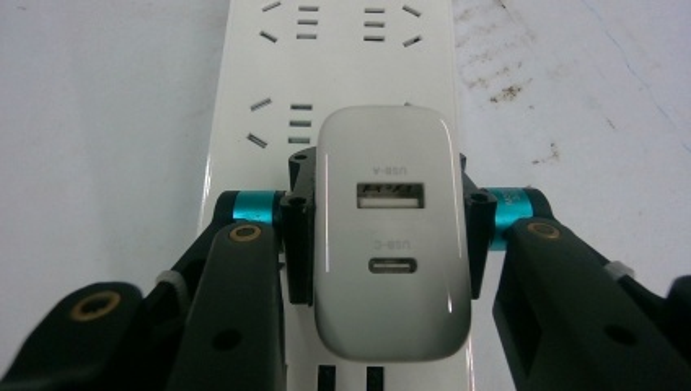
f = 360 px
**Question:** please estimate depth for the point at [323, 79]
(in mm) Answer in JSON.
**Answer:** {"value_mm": 126}

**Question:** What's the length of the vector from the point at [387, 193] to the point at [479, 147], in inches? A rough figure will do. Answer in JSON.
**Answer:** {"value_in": 3}

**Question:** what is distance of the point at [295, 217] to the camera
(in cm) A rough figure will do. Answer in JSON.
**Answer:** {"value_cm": 8}

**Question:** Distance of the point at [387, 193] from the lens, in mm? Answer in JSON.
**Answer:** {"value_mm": 82}

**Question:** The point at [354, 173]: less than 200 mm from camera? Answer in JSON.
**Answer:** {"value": true}

